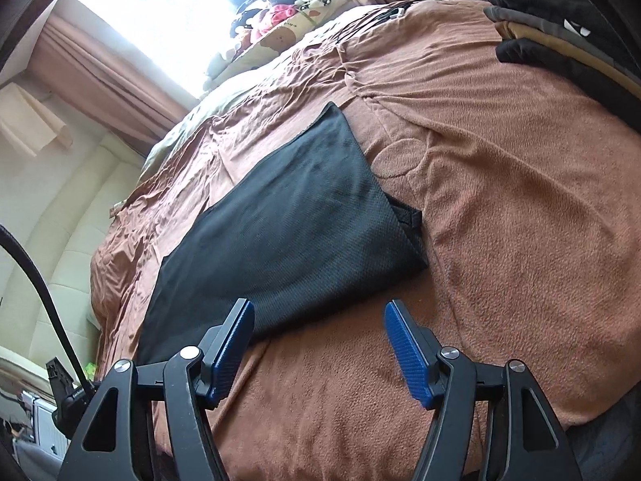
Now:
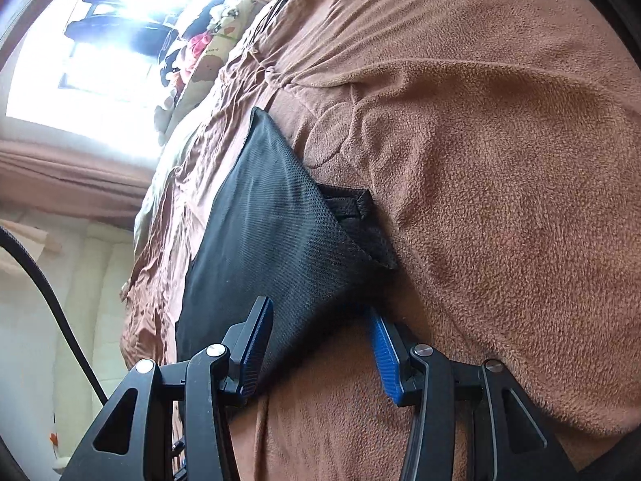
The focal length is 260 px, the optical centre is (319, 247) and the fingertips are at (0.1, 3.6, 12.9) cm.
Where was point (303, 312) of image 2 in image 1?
[349, 276]
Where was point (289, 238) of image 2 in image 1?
[344, 220]
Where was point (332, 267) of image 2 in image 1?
[386, 250]
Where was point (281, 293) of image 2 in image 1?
[323, 259]
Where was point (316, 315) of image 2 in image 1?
[362, 280]
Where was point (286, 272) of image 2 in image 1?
[334, 245]
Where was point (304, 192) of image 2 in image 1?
[372, 192]
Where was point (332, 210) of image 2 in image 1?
[395, 214]
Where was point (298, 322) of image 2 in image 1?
[341, 283]
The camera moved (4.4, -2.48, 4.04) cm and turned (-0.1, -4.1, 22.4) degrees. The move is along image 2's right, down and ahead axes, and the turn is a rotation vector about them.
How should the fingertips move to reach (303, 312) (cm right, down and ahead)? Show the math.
Match in image 1: (349, 276)
Lens distortion: small
With the camera's turn undone = (349, 276) rotated by (0.1, 4.1, -22.4) degrees = (376, 258)
Shift in x = 376 - 303 = 73 px
Pixels from centre = 376 - 319 = 57 px
Depth = (focal length × move right - pixels from centre × move ahead) / shift = (260 × 4.4 - 57 × 4.04) / 73 = (1144 - 230.28) / 73 = 913.72 / 73 = 12.5 cm
Right of the camera = (x - centre x) × depth / focal length = (303 - 319) × 12.5 / 260 = -0.8 cm
Down from the camera = (y - centre y) × depth / focal length = (312 - 247) × 12.5 / 260 = 3.1 cm
Offset = (right, down, depth) - fingertips = (-0.8, 3.1, 12.5) - (0.1, 3.6, 12.9) = (-0.9, -0.5, -0.4) cm
Between the fingers? yes
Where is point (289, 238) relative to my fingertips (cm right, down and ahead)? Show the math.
Match in image 1: (344, 220)
Lens distortion: small
With the camera's turn undone = (344, 220) rotated by (0.1, 4.1, -22.4) degrees = (350, 208)
Shift in x = 350 - 289 = 61 px
Pixels from centre = 350 - 319 = 31 px
Depth = (focal length × move right - pixels from centre × move ahead) / shift = (260 × 4.4 - 31 × 4.04) / 61 = (1144 - 125.24) / 61 = 1018.76 / 61 = 16.7 cm
Right of the camera = (x - centre x) × depth / focal length = (289 - 319) × 16.7 / 260 = -1.9 cm
Down from the camera = (y - centre y) × depth / focal length = (238 - 247) × 16.7 / 260 = -0.6 cm
Offset = (right, down, depth) - fingertips = (-1.9, -0.6, 16.7) - (0.1, 3.6, 12.9) = (-2.0, -4.2, 3.8) cm
Between the fingers? no
